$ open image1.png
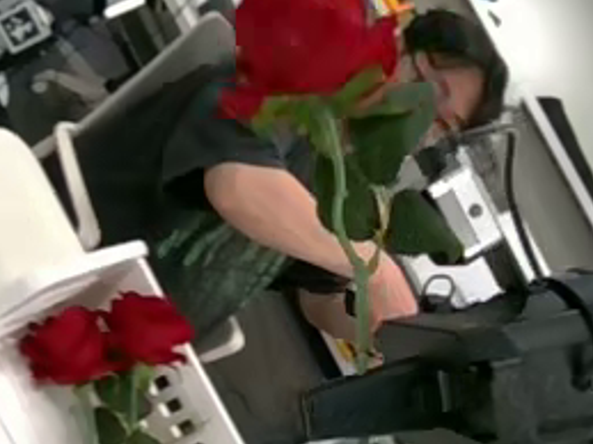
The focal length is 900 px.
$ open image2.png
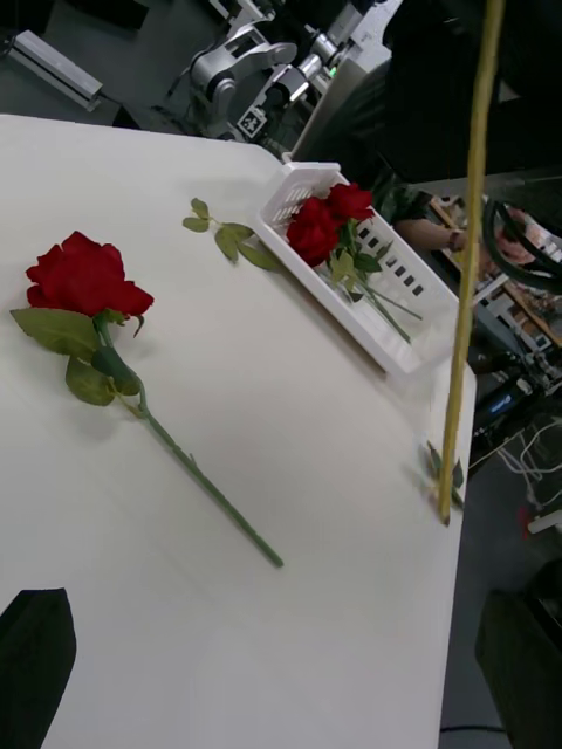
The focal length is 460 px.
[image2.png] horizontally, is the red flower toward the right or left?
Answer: left
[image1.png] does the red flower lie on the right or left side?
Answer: left
